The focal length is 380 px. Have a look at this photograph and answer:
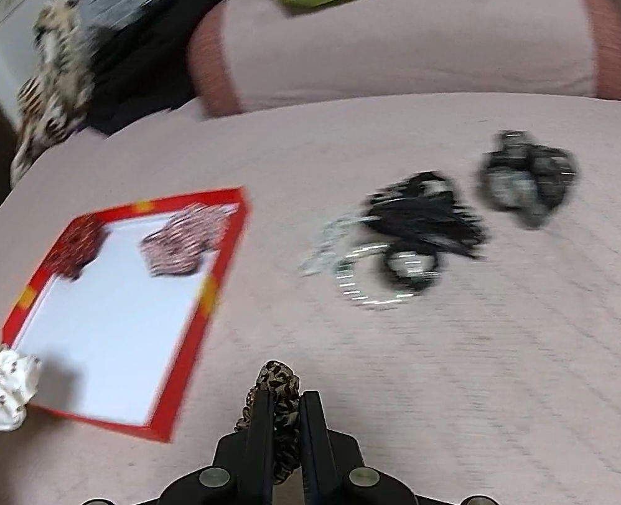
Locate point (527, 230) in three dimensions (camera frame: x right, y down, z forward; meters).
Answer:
(0.194, -0.025, 0.303)

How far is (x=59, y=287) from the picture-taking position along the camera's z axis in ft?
1.268

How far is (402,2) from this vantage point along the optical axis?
1.608 ft

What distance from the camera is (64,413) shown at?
243 mm

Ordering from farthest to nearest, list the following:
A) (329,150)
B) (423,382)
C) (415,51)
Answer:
(415,51), (329,150), (423,382)

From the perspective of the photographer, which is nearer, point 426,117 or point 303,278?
point 303,278

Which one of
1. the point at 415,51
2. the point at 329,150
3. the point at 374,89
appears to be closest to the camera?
the point at 329,150

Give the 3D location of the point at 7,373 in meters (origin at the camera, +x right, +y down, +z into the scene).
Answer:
(-0.211, 0.078, 0.195)

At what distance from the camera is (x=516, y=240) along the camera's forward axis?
29.9 centimetres

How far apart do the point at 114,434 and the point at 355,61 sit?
58.8 centimetres

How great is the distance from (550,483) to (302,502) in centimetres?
15.2

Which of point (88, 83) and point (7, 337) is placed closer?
point (7, 337)

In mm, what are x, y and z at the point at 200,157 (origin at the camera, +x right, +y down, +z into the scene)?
(-159, -143, 536)

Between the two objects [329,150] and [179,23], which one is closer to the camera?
[329,150]

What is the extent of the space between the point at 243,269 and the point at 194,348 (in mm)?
95

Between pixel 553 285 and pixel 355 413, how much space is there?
18.5 centimetres

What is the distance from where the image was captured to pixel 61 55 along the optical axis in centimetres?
66.4

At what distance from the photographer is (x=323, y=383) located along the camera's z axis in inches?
9.82

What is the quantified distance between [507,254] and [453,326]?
87mm

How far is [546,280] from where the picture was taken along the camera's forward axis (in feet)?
0.865

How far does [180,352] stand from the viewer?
0.844ft

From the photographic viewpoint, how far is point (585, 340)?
21.9 cm

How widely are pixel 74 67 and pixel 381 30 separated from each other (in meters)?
0.678
